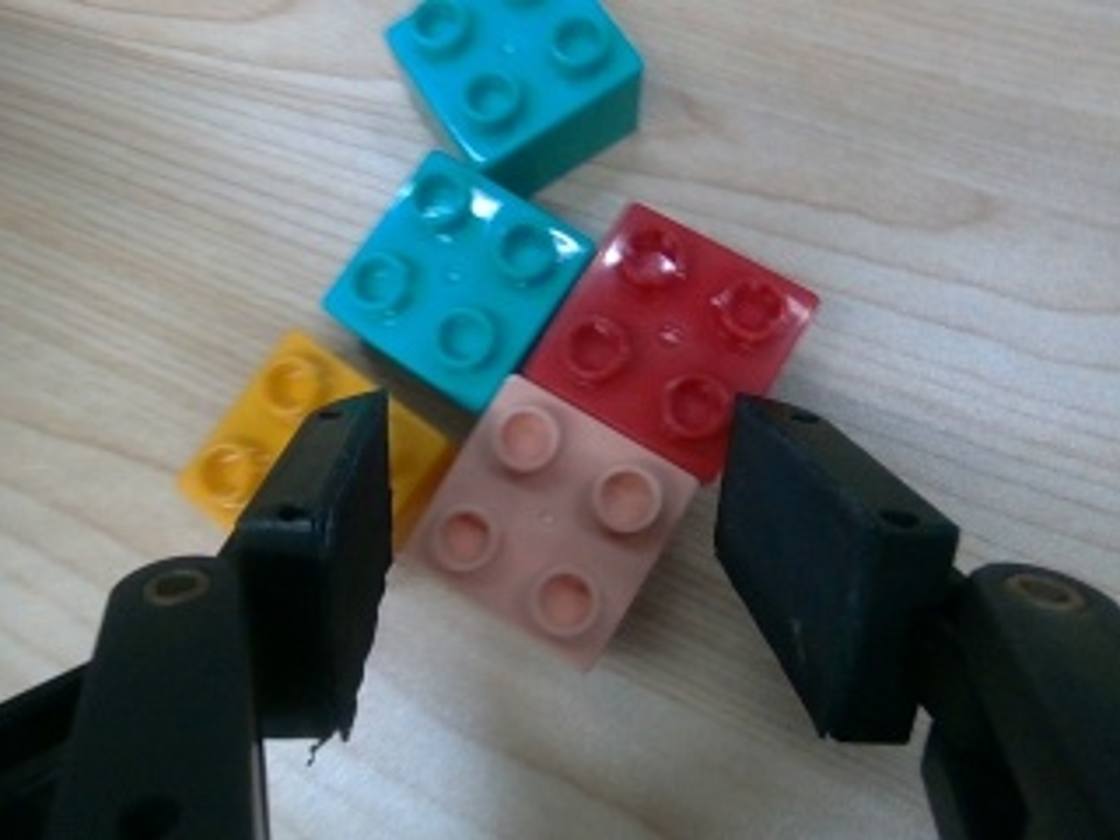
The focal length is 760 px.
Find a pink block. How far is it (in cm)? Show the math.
Position in the image: (551, 516)
Edge pixels: (457, 465), (643, 575)
Size in pixels = sqrt((643 - 457)**2 + (575 - 465)**2) = 216 px
Actual size ~ 3.1 cm
Distance = focal length * actual size / size in pixels = 760 * 3.1 / 216 = 10.9 cm
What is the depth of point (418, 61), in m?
0.124
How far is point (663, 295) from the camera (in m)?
0.112
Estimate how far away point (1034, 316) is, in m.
0.121
